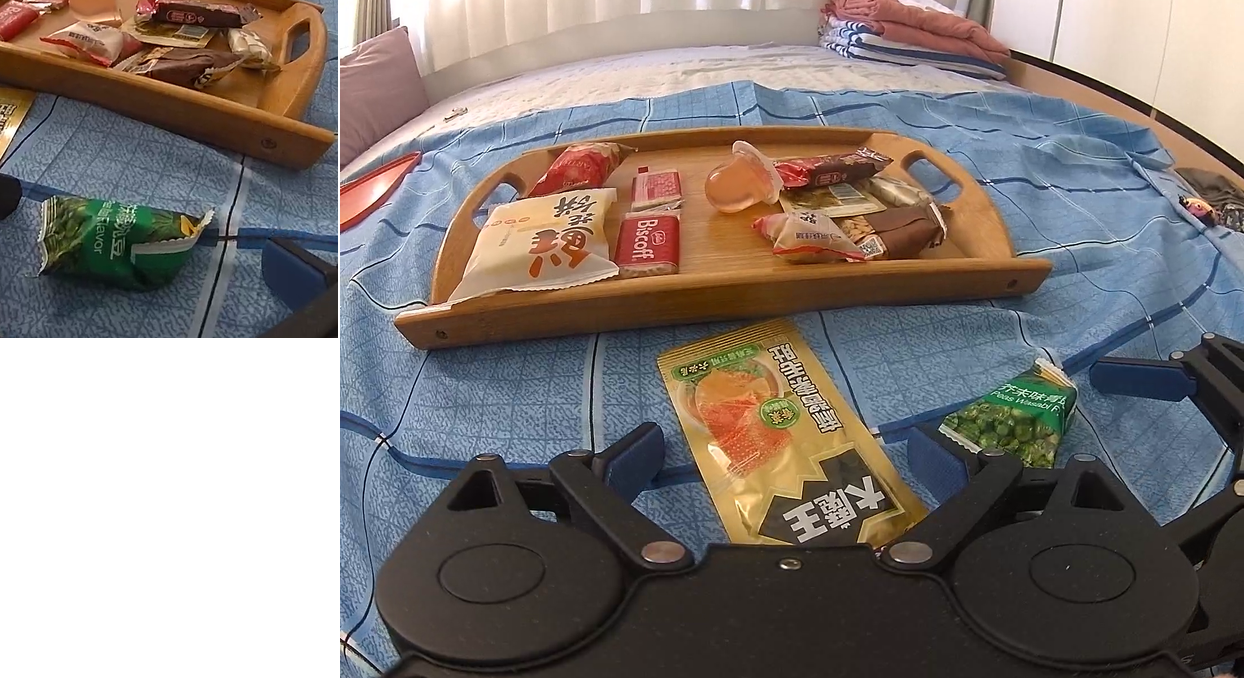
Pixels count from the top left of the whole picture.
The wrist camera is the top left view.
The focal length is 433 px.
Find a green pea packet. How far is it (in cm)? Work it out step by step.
Location: (124, 241)
Edges: (115, 287), (126, 203)
Size in the image = √((126 − 115)² + (287 − 203)²) = 85 px
Real size ≈ 3.1 cm
Distance from the camera = focal length × real size ÷ size in the image = 433 × 3.1 ÷ 85 = 15.8 cm
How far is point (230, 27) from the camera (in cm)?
32.1
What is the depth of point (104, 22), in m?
0.311
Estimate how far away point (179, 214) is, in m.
0.171
